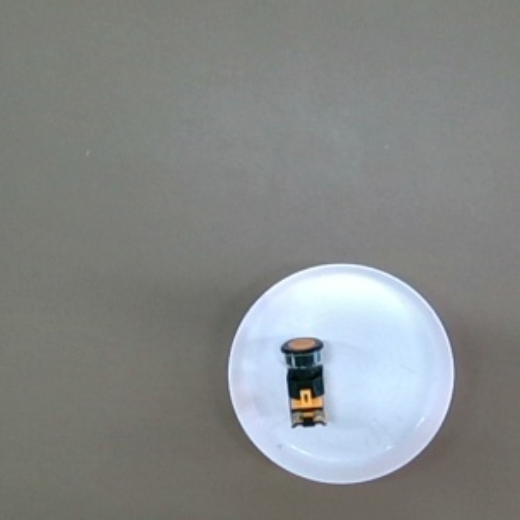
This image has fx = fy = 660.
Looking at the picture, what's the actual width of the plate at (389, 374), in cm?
Approx. 18.6 centimeters

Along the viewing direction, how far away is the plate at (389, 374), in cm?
Approx. 55.4 centimeters

